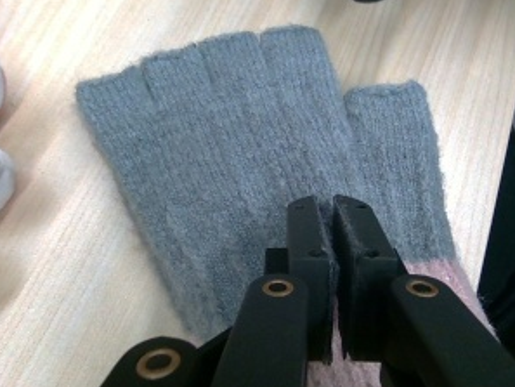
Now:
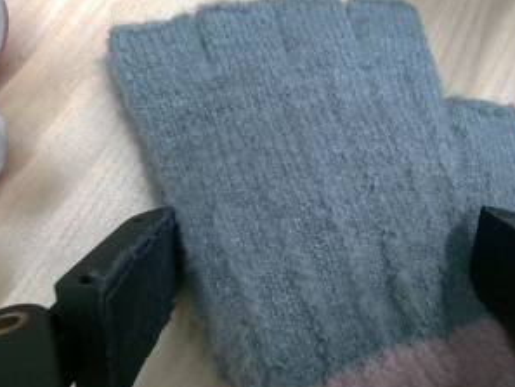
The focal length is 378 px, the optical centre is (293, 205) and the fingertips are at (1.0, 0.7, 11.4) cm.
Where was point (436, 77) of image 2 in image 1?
[333, 79]
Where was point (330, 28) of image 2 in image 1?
[244, 59]
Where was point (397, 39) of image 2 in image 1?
[299, 56]
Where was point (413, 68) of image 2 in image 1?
[313, 76]
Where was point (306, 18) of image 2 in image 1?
[225, 54]
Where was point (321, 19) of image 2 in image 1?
[237, 53]
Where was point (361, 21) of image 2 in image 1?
[270, 48]
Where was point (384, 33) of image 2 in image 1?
[288, 55]
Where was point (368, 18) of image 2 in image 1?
[275, 45]
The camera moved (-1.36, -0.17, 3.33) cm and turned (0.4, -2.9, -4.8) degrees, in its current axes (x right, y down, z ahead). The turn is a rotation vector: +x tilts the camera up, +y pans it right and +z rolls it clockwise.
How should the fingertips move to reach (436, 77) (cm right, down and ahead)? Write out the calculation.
In image 1: (333, 79)
Lens distortion: small
With the camera's turn undone = (333, 79) rotated by (-0.4, 2.9, 4.8) degrees = (363, 86)
Parallax in x = 363 - 436 = -73 px
Pixels from centre = 363 - 293 = 70 px
Depth = (focal length * move right - pixels from centre * move ahead) / parallax = (378 * (-1.36) - 70 * 3.33) / (-73) = (-514.08 - 233.1) / (-73) = -747.18 / (-73) = 10.2 cm
Right of the camera = (x - centre x) * depth / focal length = (436 - 293) * 10.2 / 378 = 3.9 cm
Down from the camera = (y - centre y) * depth / focal length = (77 - 205) * 10.2 / 378 = -3.5 cm
Offset = (right, down, depth) - fingertips = (3.9, -3.5, 10.2) - (1.0, 0.7, 11.4) = (2.9, -4.2, -1.2) cm
Would closing now pinch that exact spot? no
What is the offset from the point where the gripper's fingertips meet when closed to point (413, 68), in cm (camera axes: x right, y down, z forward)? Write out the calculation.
In image 1: (313, 76)
Lens distortion: small
With the camera's turn undone = (313, 76) rotated by (-0.4, 2.9, 4.8) degrees = (343, 81)
Parallax in x = 343 - 413 = -70 px
Pixels from centre = 343 - 293 = 50 px
Depth = (focal length * move right - pixels from centre * move ahead) / parallax = (378 * (-1.36) - 50 * 3.33) / (-70) = (-514.08 - 166.5) / (-70) = -680.58 / (-70) = 9.7 cm
Right of the camera = (x - centre x) * depth / focal length = (413 - 293) * 9.7 / 378 = 3.1 cm
Down from the camera = (y - centre y) * depth / focal length = (68 - 205) * 9.7 / 378 = -3.5 cm
Offset = (right, down, depth) - fingertips = (3.1, -3.5, 9.7) - (1.0, 0.7, 11.4) = (2.1, -4.2, -1.7) cm
Would closing now pinch that exact spot? no
